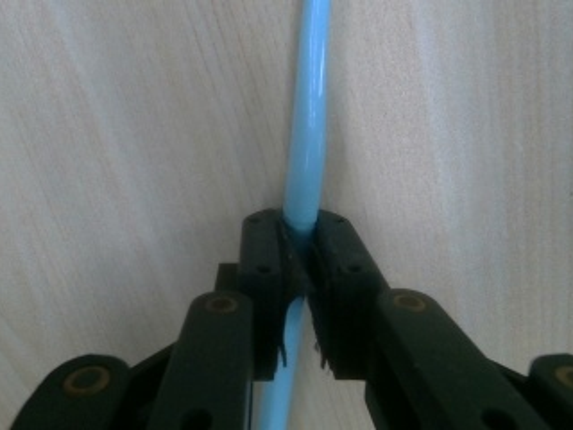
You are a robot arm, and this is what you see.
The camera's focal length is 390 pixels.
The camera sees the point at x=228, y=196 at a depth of 10.6 cm.
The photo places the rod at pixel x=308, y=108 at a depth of 9.7 cm.
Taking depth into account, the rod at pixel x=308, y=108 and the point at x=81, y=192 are 6.6 cm apart.
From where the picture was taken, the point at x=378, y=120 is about 10.1 cm away.
